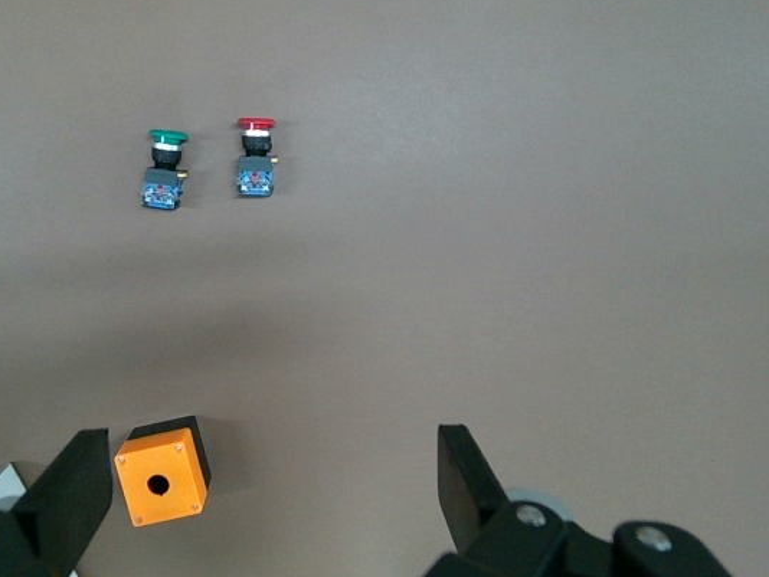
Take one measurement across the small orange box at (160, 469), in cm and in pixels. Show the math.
Physical size ≈ 9.3 cm
Edges: (152, 429), (172, 520)
Size in the image = √((172 − 152)² + (520 − 429)²) = 93 px
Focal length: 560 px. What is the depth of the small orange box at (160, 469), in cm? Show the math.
Depth = focal length × physical size ÷ size in the image = 560 × 9.3 ÷ 93 = 56.0 cm
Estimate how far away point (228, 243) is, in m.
0.592
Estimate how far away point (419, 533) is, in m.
0.632
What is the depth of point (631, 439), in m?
0.619
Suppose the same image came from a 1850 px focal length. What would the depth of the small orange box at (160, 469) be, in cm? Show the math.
Depth = focal length × physical size ÷ size in the image = 1850 × 9.3 ÷ 93 = 185.0 cm
